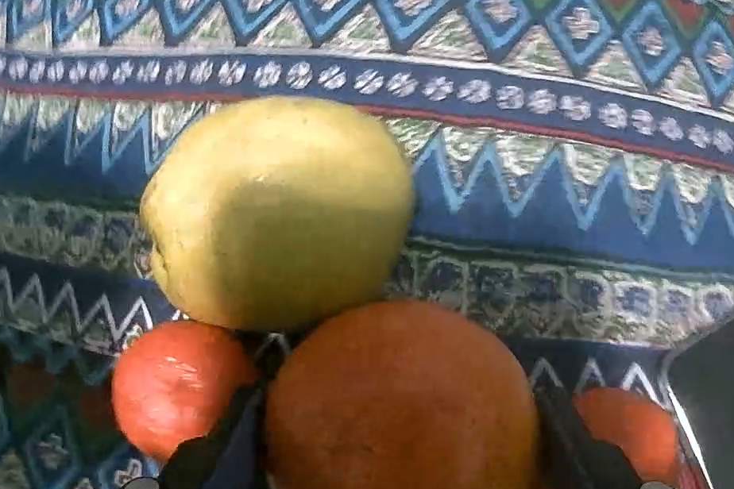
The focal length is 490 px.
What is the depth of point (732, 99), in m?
0.178
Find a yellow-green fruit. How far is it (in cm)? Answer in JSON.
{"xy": [276, 211], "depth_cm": 11.2}
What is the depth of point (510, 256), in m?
0.170
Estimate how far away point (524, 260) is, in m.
0.170
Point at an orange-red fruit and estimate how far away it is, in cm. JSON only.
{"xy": [174, 383], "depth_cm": 11.6}
